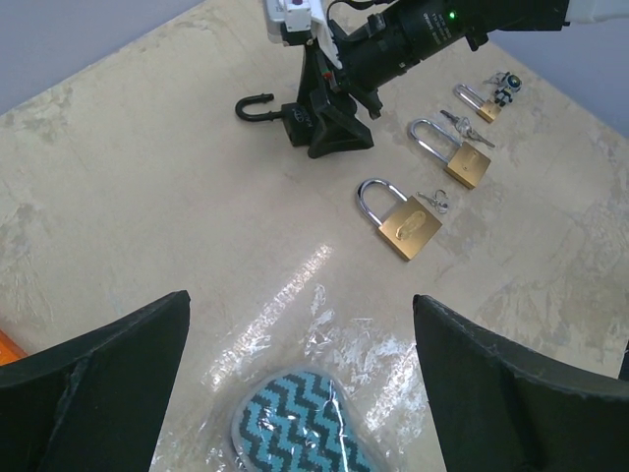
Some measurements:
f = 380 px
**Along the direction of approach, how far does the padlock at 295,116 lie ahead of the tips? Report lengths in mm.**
322 mm

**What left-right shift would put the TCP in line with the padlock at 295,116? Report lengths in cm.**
left by 2 cm

